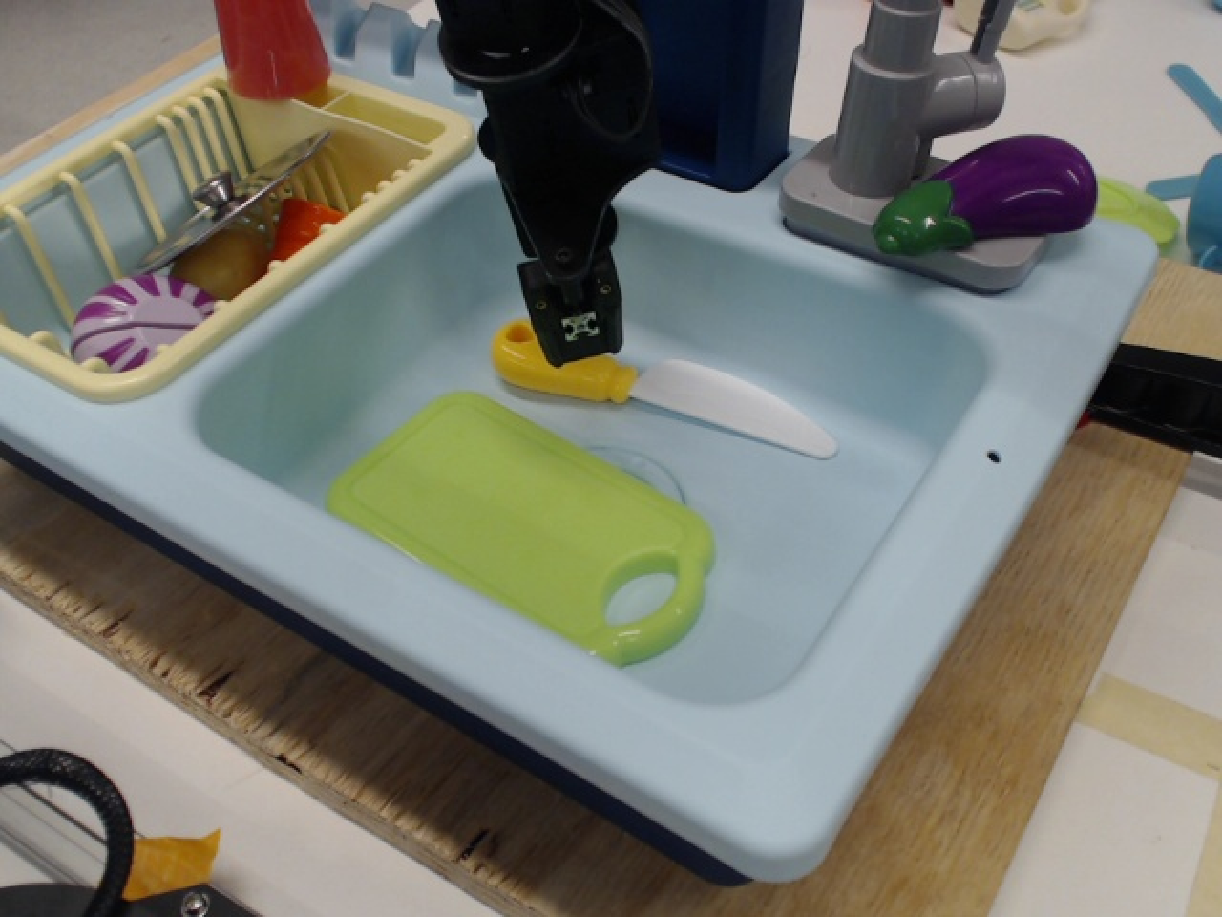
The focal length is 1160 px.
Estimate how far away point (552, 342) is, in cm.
36.6
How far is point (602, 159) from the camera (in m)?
0.338
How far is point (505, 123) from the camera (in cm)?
31.9
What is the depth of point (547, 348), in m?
0.368
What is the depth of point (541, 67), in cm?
30.2
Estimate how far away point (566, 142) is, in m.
0.329
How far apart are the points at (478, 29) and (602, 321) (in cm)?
10.5
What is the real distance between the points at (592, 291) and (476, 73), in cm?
7.2
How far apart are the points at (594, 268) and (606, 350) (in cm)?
4.9
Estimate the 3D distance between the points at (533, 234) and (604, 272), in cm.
2.4
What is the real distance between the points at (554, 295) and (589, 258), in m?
0.021
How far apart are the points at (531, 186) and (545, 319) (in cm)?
4.0
